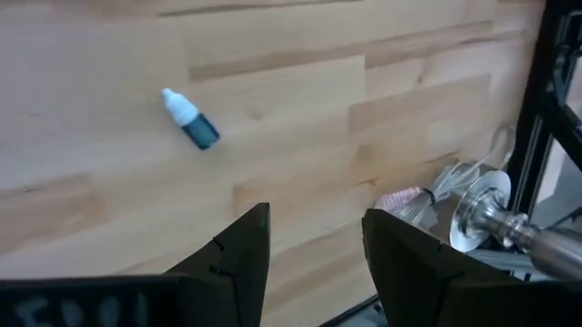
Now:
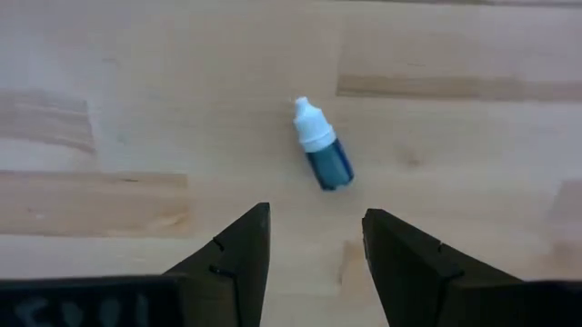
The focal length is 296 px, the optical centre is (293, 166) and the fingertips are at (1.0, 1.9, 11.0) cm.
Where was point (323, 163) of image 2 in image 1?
[196, 131]
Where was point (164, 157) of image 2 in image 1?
[62, 162]
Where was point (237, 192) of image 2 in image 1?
[136, 171]
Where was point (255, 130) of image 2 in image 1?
[137, 119]
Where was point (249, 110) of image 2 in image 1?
[128, 106]
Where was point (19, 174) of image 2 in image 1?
out of view
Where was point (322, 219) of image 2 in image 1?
[207, 172]
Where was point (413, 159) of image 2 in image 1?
[257, 114]
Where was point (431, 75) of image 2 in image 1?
[250, 57]
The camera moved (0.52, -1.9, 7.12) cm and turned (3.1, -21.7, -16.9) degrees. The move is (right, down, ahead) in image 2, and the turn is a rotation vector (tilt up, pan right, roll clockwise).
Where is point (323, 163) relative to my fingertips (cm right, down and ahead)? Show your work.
Match in image 1: (196, 131)
Lens distortion: small
Without the rotation = (196, 131) rotated by (-3.1, 21.7, 16.9) degrees = (321, 139)
Shift in y = 139 - 163 = -24 px
Pixels from centre = 139 - 166 = -27 px
Depth = (focal length * move down - pixels from centre * move ahead) / shift = (296 * (-1.9) - (-27) * 7.12) / (-24) = (-562.4 - (-192.24)) / (-24) = -370.16 / (-24) = 15.4 cm
Right of the camera = (x - centre x) * depth / focal length = (323 - 293) * 15.4 / 296 = 1.6 cm
Down from the camera = (y - centre y) * depth / focal length = (163 - 166) * 15.4 / 296 = -0.2 cm
Offset = (right, down, depth) - fingertips = (1.6, -0.2, 15.4) - (1.0, 1.9, 11.0) = (0.6, -2.1, 4.4) cm
Between the fingers? no
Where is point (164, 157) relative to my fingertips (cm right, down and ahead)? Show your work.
Match in image 1: (62, 162)
Lens distortion: small
Without the rotation = (62, 162) rotated by (-3.1, 21.7, 16.9) degrees = (212, 137)
Shift in x = 212 - 164 = 48 px
Pixels from centre = 212 - 293 = -81 px
Depth = (focal length * move right - pixels from centre * move ahead) / shift = (296 * 0.52 - (-81) * 7.12) / 48 = (153.92 - (-576.72)) / 48 = 730.64 / 48 = 15.2 cm
Right of the camera = (x - centre x) * depth / focal length = (164 - 293) * 15.2 / 296 = -6.6 cm
Down from the camera = (y - centre y) * depth / focal length = (157 - 166) * 15.2 / 296 = -0.5 cm
Offset = (right, down, depth) - fingertips = (-6.6, -0.5, 15.2) - (1.0, 1.9, 11.0) = (-7.6, -2.4, 4.2) cm
Between the fingers? no
